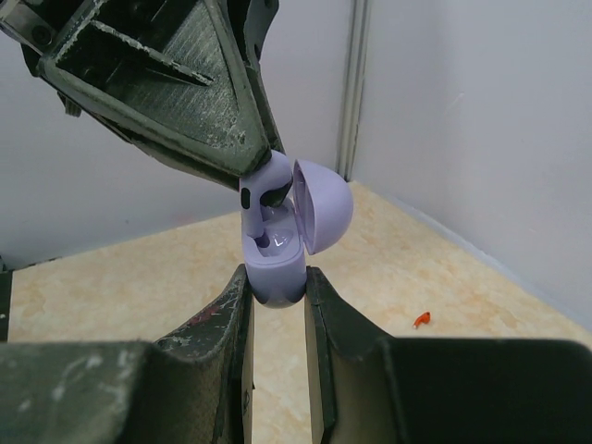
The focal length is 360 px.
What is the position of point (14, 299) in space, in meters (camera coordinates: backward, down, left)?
(-0.529, 0.110, 0.416)

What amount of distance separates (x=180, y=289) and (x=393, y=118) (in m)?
0.544

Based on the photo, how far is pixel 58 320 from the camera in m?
0.498

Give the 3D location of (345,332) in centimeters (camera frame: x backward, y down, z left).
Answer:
(-8.2, 2.4, -1.1)

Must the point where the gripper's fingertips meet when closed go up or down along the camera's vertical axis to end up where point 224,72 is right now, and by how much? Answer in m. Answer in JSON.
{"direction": "up", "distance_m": 0.068}

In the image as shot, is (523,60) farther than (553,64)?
Yes

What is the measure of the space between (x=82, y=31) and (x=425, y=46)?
665 mm

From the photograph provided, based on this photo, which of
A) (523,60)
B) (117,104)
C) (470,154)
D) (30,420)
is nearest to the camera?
(30,420)

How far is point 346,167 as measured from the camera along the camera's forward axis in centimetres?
91.9

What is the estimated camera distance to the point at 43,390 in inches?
1.20

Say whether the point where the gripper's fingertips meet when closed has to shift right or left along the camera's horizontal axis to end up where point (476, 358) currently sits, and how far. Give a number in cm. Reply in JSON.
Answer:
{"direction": "right", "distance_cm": 2.0}

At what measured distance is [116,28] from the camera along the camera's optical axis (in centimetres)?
12.2

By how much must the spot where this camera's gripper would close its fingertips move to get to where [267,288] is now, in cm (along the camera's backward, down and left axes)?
(3.4, 0.0, 0.5)

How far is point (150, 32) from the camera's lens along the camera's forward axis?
0.125m

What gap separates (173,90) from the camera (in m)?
0.116

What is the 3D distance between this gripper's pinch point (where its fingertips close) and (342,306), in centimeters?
5.2

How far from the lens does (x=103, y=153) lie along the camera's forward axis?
635mm

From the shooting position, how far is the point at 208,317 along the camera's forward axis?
9.2 centimetres

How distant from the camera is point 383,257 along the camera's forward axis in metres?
0.640

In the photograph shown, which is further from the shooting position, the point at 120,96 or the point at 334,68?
the point at 334,68

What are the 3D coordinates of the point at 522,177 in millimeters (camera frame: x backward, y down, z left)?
(-561, -75, -354)

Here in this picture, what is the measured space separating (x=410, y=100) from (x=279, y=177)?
0.685 metres

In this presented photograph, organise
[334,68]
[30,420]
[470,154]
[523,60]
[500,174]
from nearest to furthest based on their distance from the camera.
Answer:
[30,420], [523,60], [500,174], [470,154], [334,68]

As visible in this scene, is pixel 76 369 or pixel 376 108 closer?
pixel 76 369

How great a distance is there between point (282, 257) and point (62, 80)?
9.0cm

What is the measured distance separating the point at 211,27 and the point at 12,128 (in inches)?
23.75

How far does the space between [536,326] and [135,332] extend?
0.563 meters
